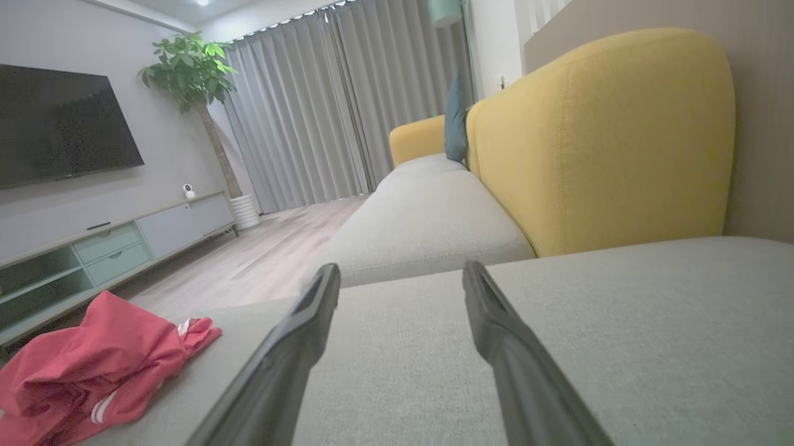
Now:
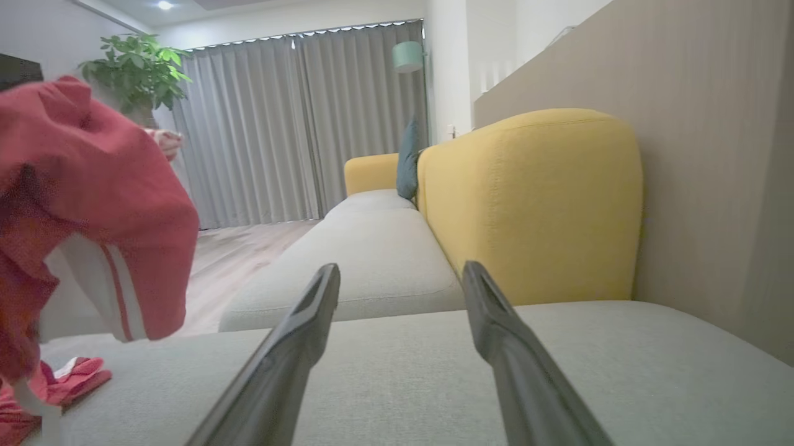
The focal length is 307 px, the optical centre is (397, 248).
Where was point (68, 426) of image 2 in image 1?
[196, 372]
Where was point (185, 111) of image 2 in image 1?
[235, 103]
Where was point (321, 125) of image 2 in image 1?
[361, 98]
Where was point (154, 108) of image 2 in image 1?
[208, 103]
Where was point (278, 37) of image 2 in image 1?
[310, 13]
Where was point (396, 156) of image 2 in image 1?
[441, 118]
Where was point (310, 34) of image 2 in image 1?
[341, 4]
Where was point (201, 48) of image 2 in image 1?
[241, 38]
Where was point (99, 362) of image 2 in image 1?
[209, 321]
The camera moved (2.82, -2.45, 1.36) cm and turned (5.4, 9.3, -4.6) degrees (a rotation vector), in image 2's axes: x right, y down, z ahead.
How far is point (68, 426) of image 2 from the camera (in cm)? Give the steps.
In image 1: (196, 372)
Lens distortion: too large to triangulate
Depth by eye ≈ 30.4 cm
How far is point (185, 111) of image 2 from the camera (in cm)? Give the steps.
In image 1: (235, 103)
Lens distortion: small
Without the rotation = (235, 103) rotated by (-5.4, -9.3, 4.6) degrees = (186, 109)
Parallax in y = 109 - 111 = -2 px, too small to triangulate
Depth by eye ≈ 352.1 cm
